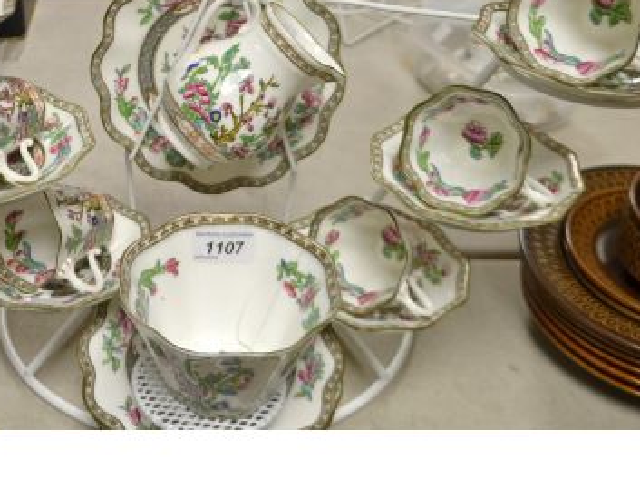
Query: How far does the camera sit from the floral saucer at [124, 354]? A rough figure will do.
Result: 79 centimetres
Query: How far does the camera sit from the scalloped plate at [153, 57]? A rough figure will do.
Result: 81 centimetres
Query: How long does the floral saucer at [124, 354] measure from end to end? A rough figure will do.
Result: 16 centimetres
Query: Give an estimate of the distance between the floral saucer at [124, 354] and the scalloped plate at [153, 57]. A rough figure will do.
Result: 19 centimetres
